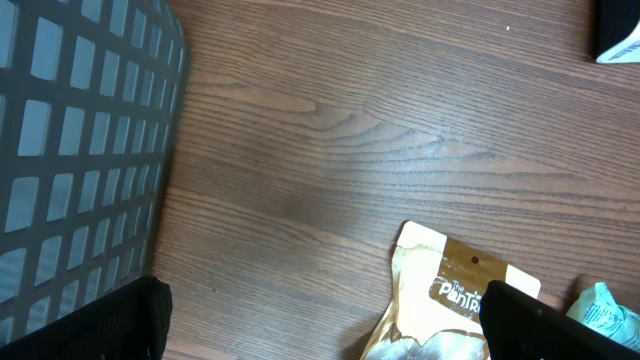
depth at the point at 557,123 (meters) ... 0.318
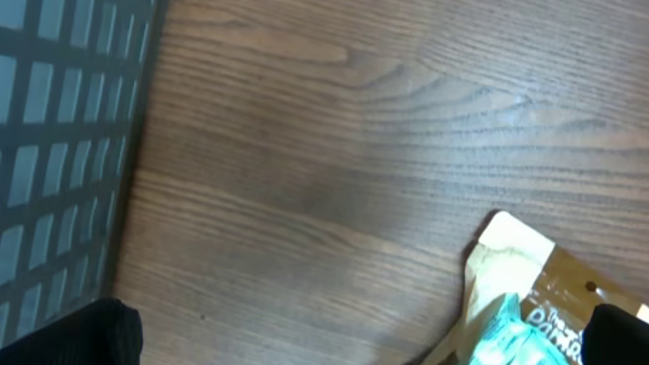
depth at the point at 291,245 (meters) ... 0.344
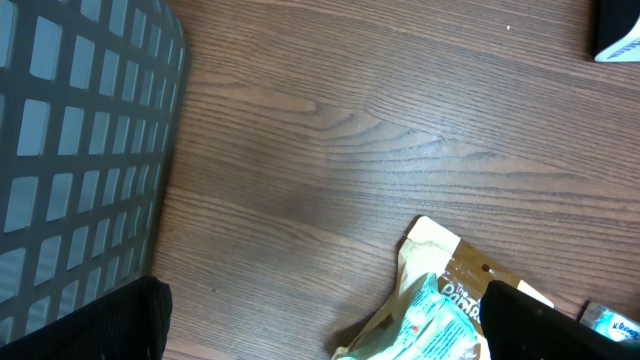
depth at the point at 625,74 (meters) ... 0.311
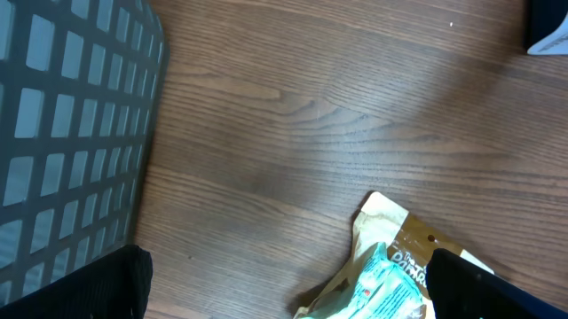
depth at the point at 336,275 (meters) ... 0.332
